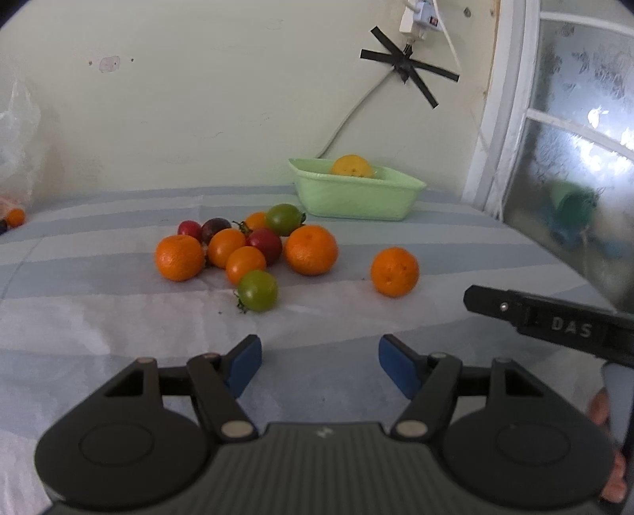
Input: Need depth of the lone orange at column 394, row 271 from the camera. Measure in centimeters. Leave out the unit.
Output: 21.1
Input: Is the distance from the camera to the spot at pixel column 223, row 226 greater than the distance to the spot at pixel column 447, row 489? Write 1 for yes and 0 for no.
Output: 1
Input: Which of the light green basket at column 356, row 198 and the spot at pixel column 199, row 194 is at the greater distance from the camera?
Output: spot at pixel column 199, row 194
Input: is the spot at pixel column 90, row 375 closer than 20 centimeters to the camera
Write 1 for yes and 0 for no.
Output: 1
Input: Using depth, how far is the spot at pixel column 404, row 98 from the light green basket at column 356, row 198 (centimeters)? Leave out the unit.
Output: 30.4
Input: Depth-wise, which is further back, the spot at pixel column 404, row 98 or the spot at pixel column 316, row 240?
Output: spot at pixel column 404, row 98
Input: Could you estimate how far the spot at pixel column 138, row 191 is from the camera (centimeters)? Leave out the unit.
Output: 39.1
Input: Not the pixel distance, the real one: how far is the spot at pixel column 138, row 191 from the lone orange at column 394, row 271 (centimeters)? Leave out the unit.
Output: 41.3
